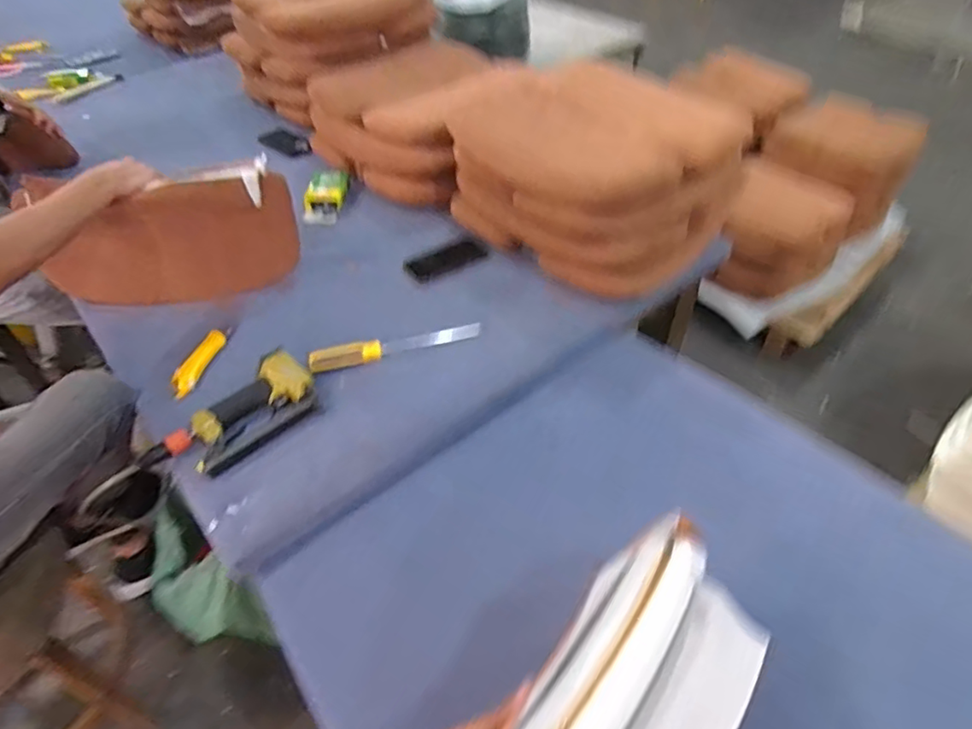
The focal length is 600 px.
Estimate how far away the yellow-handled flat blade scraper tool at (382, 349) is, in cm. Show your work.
Edges: (307, 363), (480, 328)
Actual span across the line of sight ≈ 28.6 cm
Apparent span = √((480 − 307)² + (363 − 328)²) = 177 px
Distance = focal length × actual span ÷ apparent span = 600 × 28.6 ÷ 177 = 96.9 cm
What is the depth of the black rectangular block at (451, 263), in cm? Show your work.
Edges: (408, 275), (484, 243)
Actual span across the line of sight ≈ 15.8 cm
Apparent span = √((484 − 408)² + (275 − 243)²) = 82 px
Distance = focal length × actual span ÷ apparent span = 600 × 15.8 ÷ 82 = 115.6 cm
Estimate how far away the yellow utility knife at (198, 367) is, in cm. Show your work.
Edges: (222, 330), (174, 397)
Actual span across the line of sight ≈ 13.2 cm
Apparent span = √((222 − 174)² + (397 − 330)²) = 82 px
Distance = focal length × actual span ÷ apparent span = 600 × 13.2 ÷ 82 = 96.6 cm
